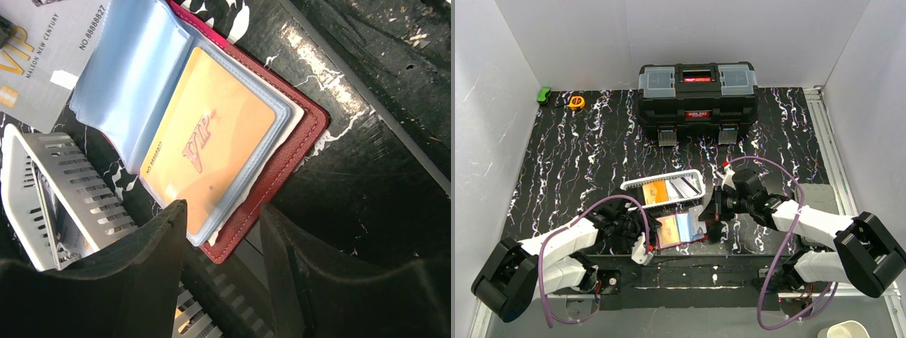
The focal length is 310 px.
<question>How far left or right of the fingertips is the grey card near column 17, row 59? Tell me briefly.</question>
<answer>It comes to 105 mm left.</answer>
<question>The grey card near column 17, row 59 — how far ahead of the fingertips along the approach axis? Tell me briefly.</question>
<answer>61 mm or so.</answer>
